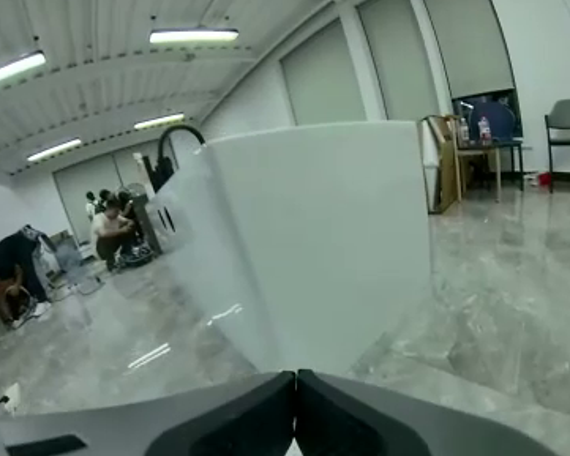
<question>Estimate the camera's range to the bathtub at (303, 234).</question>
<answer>43.1 centimetres</answer>
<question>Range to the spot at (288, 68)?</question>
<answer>398.3 centimetres</answer>
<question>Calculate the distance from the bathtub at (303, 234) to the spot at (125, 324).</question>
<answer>132.4 centimetres</answer>
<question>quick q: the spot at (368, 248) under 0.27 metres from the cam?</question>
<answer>no</answer>
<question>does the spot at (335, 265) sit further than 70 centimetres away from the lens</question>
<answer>no</answer>
